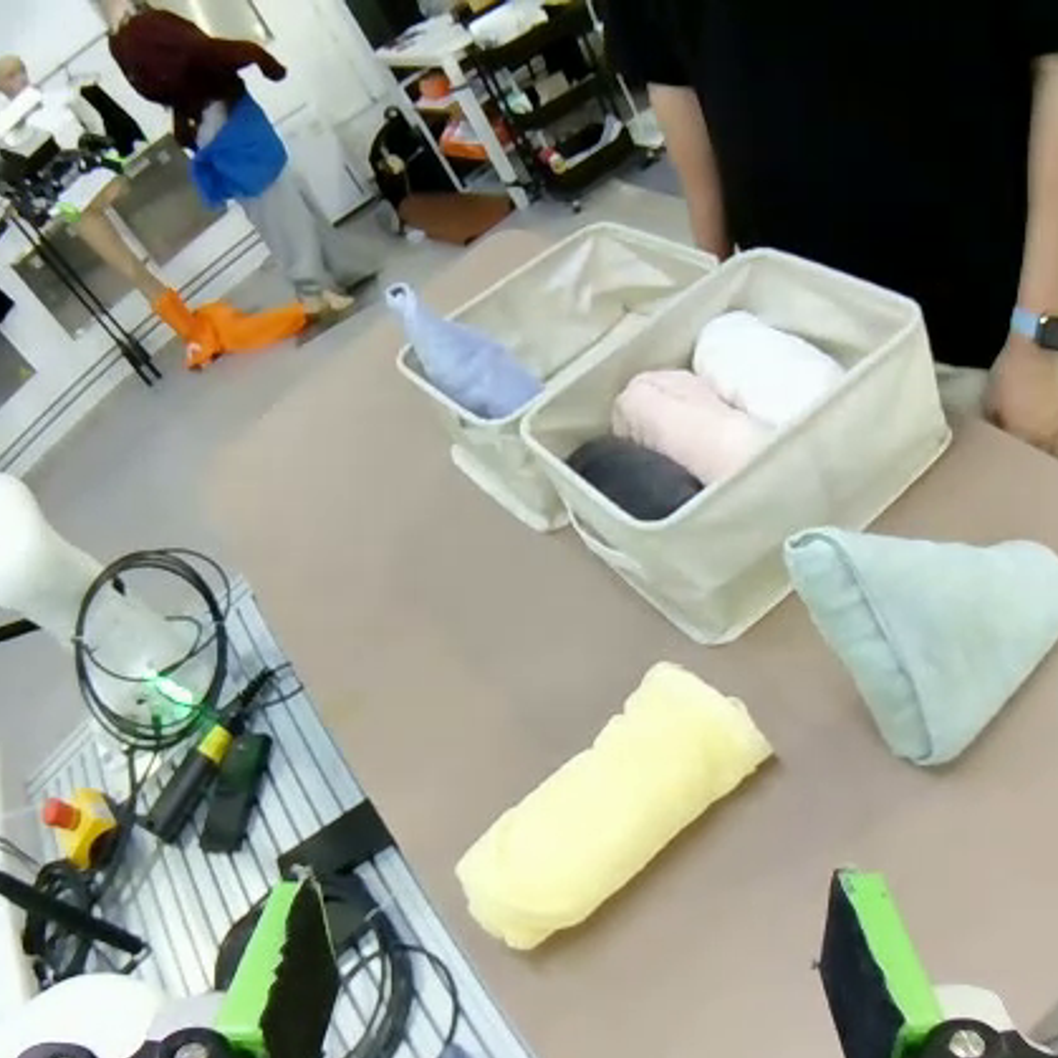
Depth estimate for the yellow roll at (683,743), please. Tell me briefly.
Maybe 59.0 centimeters.
From end to end, how long is the yellow roll at (683,743)? Tell me briefly.
22.2 centimeters, roughly.
The yellow roll at (683,743) width? Tell me briefly.
8.4 centimeters or so.
